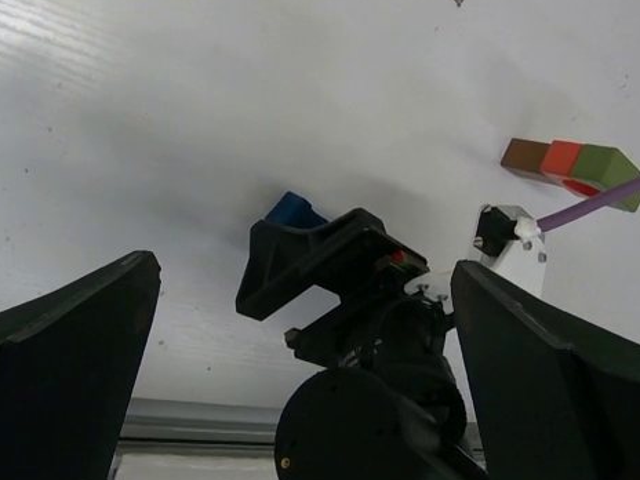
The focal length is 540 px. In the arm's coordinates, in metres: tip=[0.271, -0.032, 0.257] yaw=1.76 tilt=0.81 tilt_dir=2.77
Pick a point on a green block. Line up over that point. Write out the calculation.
Green block: pixel (604, 167)
Spot straight below the gripper: (136, 159)
Error right in the image ≈ 0.323 m
Error up in the image ≈ -0.011 m
Image right, in the arm's axes = (cos(yaw), sin(yaw)) = (cos(1.76), sin(1.76)) = (-0.188, 0.982)
Image up, in the arm's axes = (-sin(yaw), cos(yaw)) = (-0.982, -0.188)
Move = error right × image right + error up × image up = 0.323 × (-0.188, 0.982) + (-0.011) × (-0.982, -0.188) = (-0.050, 0.319) m
Goal = tip + move = (0.271, -0.032) + (-0.050, 0.319) = (0.221, 0.287) m
Distance to move = √((-0.050)² + 0.319²) = 0.323 m
Lined up before moving (within 0.02 m)? 0.323 ≥ 0.02, so no
